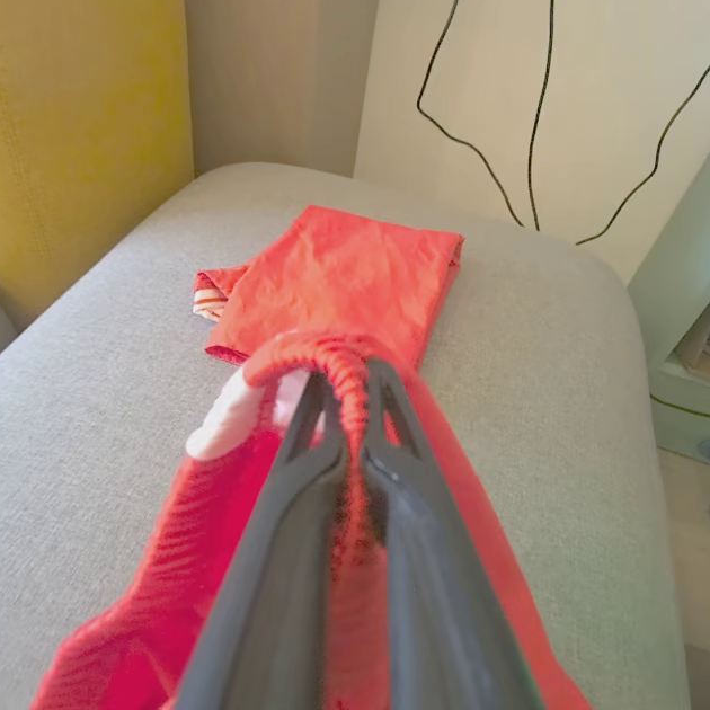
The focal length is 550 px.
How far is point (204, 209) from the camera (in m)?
0.593
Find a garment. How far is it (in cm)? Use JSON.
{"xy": [353, 274], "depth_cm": 45.6}
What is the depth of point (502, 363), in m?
0.458
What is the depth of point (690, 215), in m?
0.721
